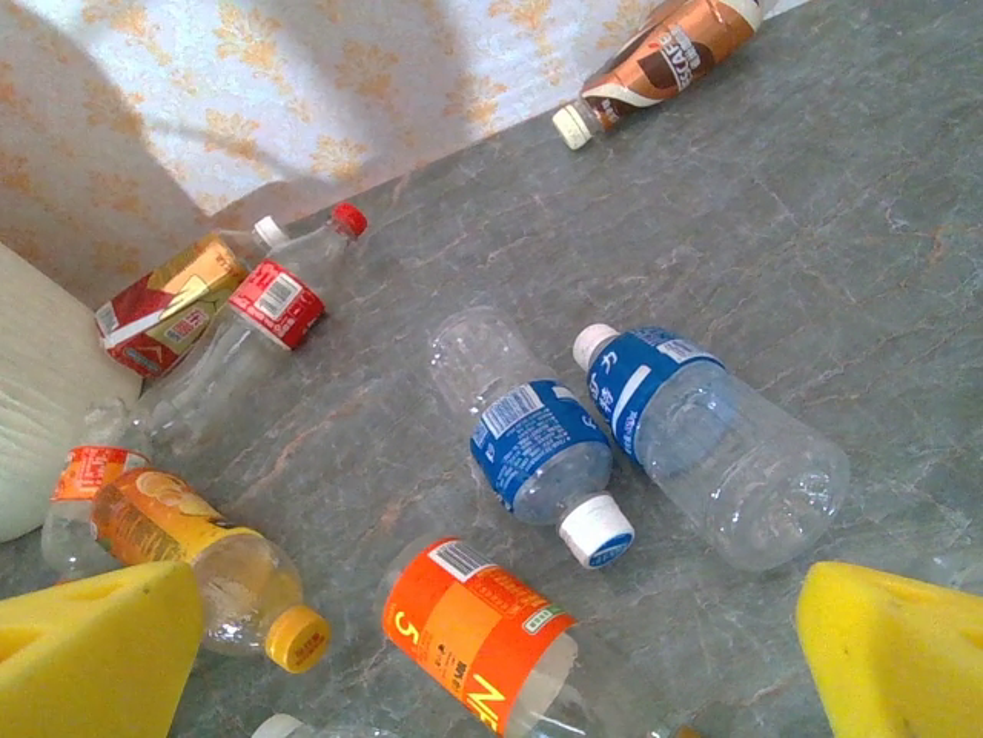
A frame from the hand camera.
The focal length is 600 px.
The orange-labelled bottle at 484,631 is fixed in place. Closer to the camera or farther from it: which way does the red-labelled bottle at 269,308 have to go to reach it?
Closer.
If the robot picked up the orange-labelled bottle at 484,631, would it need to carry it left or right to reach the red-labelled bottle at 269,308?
Left.
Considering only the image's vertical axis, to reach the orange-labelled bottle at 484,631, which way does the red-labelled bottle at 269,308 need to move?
Down.
